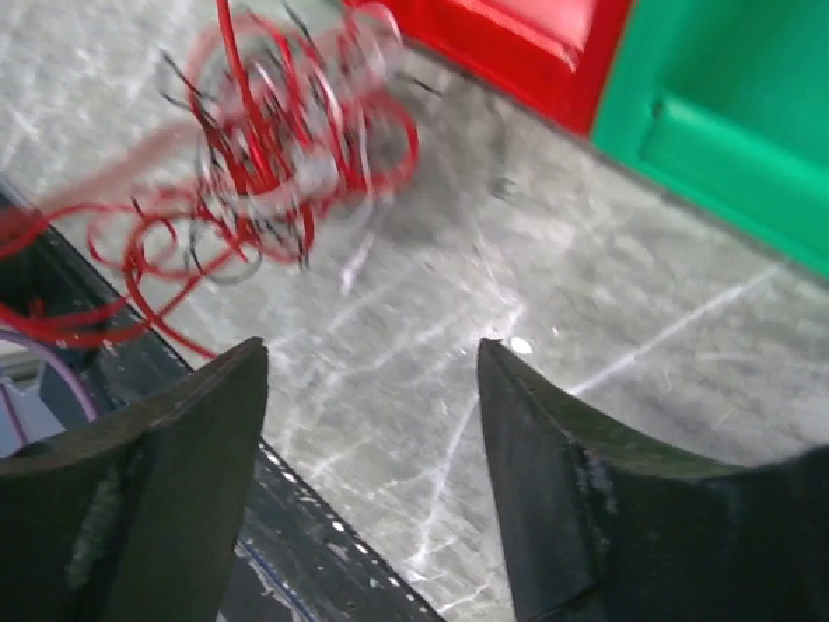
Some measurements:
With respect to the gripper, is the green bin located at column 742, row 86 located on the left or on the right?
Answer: Right for the green bin located at column 742, row 86.
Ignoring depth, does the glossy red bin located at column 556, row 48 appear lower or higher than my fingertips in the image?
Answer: The glossy red bin located at column 556, row 48 is higher in the image.
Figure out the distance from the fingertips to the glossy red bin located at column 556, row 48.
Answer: About 10.3 cm straight-line.
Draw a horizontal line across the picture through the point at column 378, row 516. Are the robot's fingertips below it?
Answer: No.
